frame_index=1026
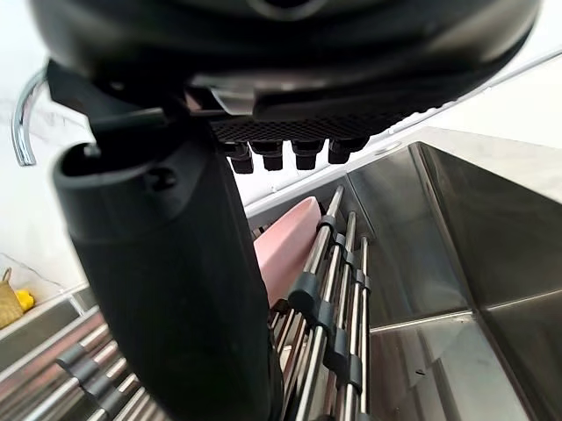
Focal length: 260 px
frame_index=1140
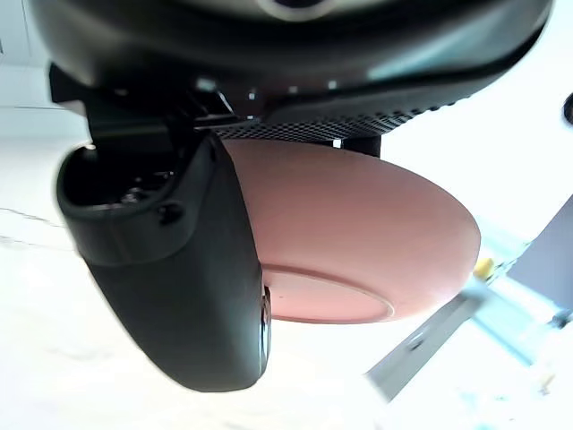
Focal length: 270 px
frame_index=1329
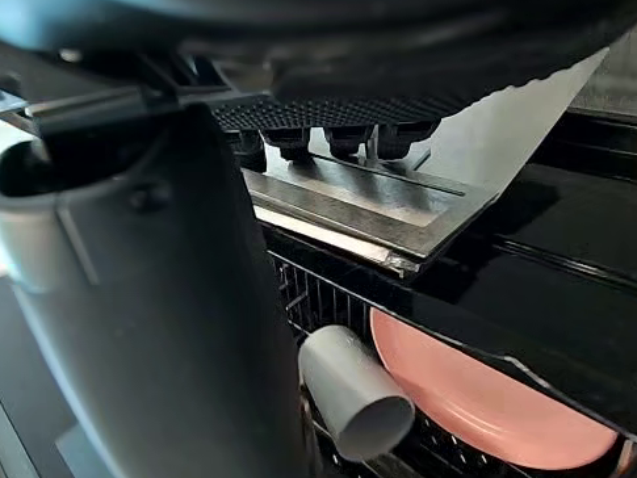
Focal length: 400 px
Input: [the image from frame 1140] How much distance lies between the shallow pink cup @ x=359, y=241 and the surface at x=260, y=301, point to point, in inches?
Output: 1.7
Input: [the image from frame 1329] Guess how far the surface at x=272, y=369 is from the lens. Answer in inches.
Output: 2.6
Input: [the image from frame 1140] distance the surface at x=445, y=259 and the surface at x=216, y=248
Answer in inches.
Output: 3.7
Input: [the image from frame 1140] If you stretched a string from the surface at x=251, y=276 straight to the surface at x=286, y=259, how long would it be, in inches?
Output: 0.6
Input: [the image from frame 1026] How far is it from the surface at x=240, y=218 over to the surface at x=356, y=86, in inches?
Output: 1.5
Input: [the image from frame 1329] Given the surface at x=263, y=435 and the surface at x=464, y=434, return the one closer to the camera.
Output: surface at x=263, y=435
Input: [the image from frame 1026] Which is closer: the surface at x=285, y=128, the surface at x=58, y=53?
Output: surface at x=58, y=53
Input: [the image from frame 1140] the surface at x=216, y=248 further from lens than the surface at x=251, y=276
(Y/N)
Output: N.
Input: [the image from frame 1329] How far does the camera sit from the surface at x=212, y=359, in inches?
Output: 2.2
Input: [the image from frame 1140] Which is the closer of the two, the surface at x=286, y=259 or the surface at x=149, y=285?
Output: surface at x=149, y=285
